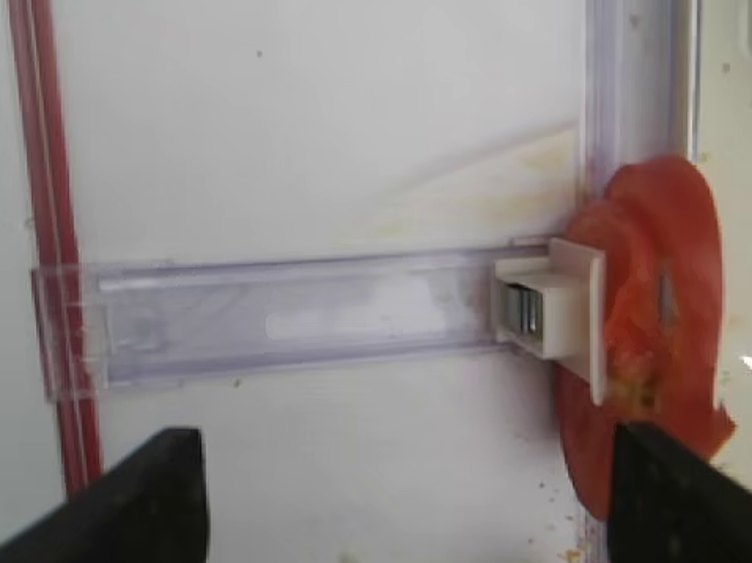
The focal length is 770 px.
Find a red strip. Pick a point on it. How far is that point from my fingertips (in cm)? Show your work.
Where the fingertips would meet: pixel (411, 478), depth ≈ 12.1 cm
Red strip: pixel (65, 365), depth ≈ 22.6 cm
Forward = object depth - fingertip depth = 22.6 - 12.1 = 10.5 cm
Right of the fingertips ≈ -10.0 cm
Down from the fingertips ≈ -0.9 cm
Distance = √(forward² + right² + down²) = √(10.5² + (-10.0)² + (-0.9)²) = 14.5 cm
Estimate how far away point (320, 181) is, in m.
0.23
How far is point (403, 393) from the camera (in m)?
0.25
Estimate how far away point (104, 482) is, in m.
0.10
